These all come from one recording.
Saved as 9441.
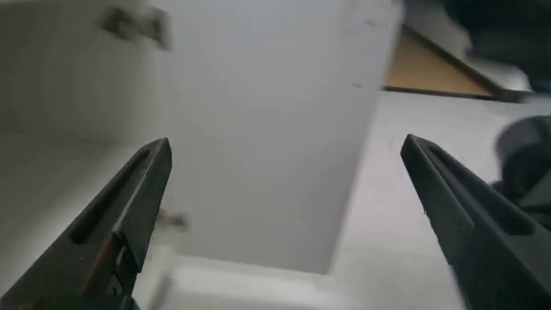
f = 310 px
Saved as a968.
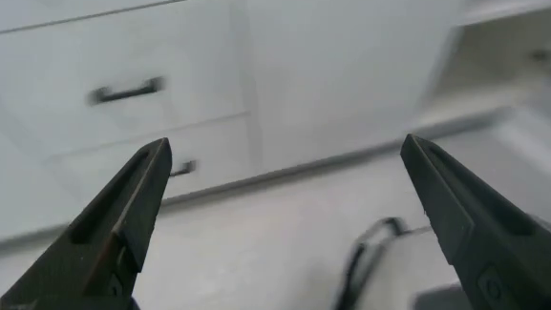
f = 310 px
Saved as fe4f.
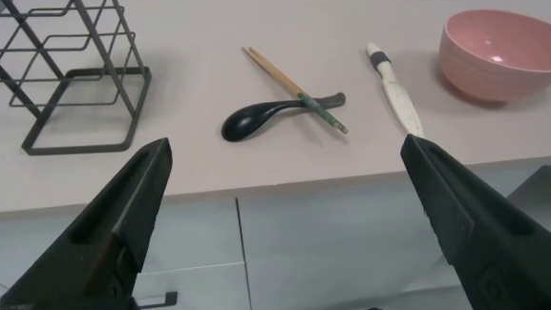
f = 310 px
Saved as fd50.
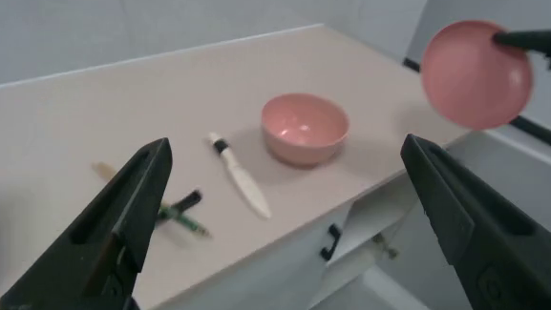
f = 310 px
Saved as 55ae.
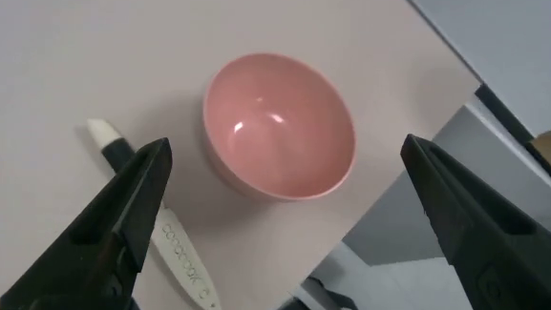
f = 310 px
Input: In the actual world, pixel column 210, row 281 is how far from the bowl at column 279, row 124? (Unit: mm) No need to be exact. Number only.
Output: 173
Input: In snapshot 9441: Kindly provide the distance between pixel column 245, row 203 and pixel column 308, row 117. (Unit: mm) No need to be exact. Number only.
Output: 222
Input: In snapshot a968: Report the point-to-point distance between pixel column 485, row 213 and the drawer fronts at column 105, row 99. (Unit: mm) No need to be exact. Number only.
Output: 499
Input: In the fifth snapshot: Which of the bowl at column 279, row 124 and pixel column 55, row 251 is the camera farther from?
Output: bowl at column 279, row 124
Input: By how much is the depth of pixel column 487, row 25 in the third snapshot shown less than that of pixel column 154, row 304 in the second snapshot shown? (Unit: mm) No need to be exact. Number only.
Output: 237
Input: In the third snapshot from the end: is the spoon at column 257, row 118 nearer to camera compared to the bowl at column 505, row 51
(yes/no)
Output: yes
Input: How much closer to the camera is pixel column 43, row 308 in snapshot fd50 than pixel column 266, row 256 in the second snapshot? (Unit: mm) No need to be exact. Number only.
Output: 680
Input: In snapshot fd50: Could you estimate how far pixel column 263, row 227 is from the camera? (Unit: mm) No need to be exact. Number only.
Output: 414
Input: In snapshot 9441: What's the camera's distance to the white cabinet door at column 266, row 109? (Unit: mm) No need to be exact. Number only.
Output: 547
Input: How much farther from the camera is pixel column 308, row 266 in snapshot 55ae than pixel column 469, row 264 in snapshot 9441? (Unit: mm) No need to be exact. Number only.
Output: 215
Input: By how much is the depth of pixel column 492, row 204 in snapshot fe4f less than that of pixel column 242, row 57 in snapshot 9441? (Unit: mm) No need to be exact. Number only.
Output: 410
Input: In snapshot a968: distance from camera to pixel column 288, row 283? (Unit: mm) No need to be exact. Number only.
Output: 706
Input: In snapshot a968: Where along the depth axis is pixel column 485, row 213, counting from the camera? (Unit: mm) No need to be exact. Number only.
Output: 88
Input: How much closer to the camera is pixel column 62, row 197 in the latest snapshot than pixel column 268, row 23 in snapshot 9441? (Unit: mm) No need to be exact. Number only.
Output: 233
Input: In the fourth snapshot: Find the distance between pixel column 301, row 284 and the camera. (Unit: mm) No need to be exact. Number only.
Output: 708
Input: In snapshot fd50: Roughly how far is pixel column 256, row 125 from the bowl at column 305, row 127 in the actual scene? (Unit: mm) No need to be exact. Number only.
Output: 91
